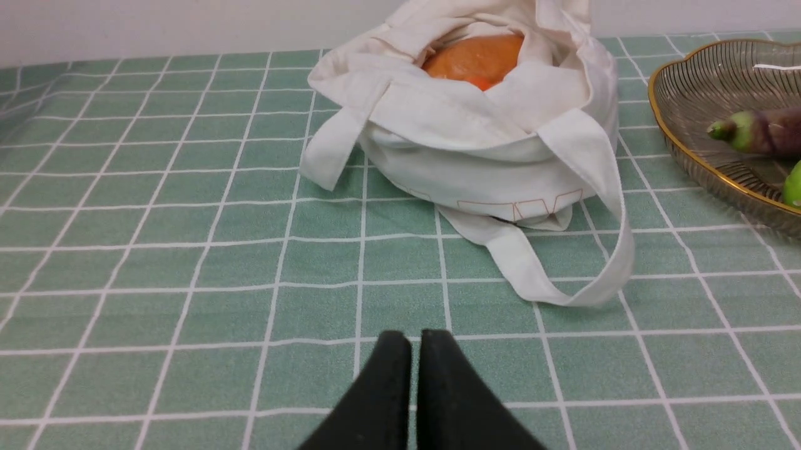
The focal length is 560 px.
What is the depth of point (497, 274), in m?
0.324
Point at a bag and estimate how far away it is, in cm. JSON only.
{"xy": [487, 144], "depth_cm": 29.4}
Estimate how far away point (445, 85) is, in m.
0.302
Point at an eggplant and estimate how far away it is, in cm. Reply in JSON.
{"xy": [760, 130], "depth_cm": 36.9}
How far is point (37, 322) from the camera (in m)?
0.298
